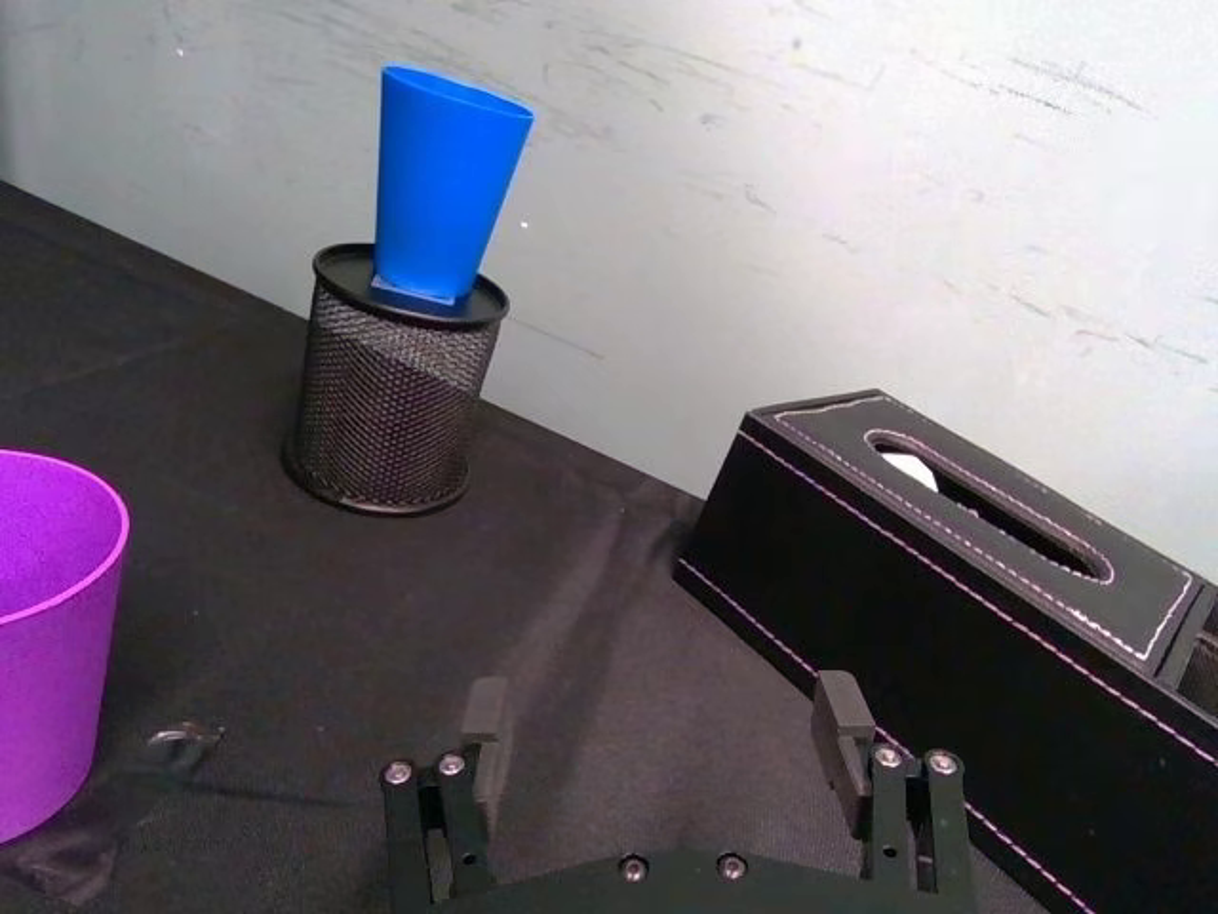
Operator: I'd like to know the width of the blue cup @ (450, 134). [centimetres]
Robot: 5.0cm, roughly.
